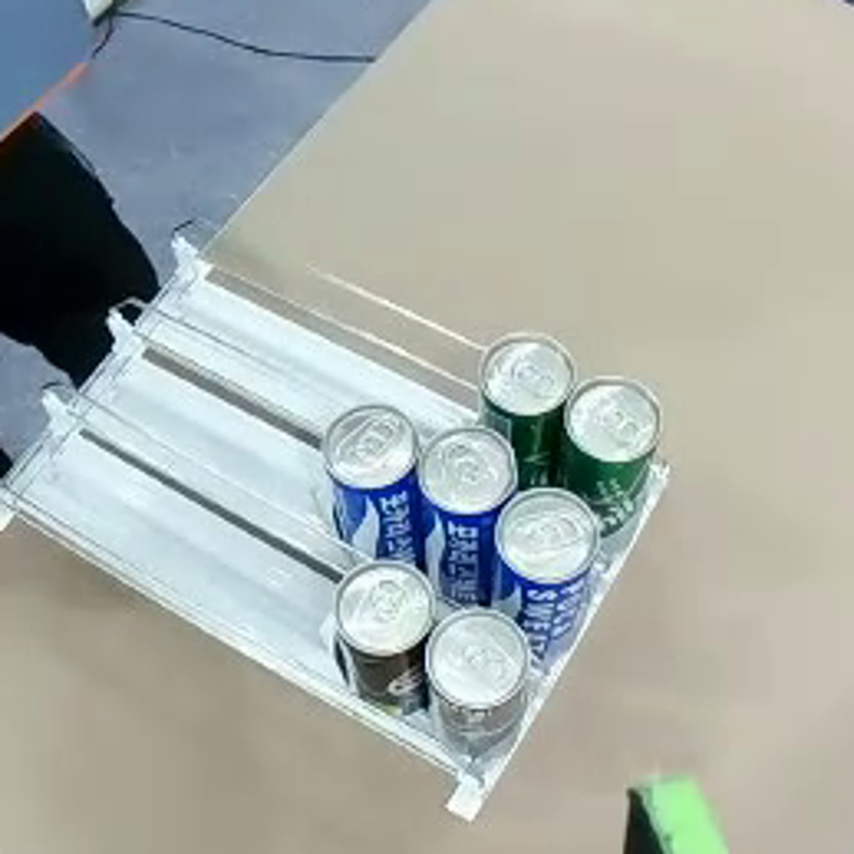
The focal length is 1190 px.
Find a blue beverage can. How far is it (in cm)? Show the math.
Location: (367, 450)
Edges: (334, 492), (416, 483)
Size in pixels = √((416 - 334)² + (492 - 483)²) = 82 px
Real size ≈ 4.3 cm
Depth = focal length × real size / size in pixels = 1190 × 4.3 / 82 = 62.4 cm
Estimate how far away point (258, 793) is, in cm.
67.4
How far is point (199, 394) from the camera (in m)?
0.804
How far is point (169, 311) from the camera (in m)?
0.840
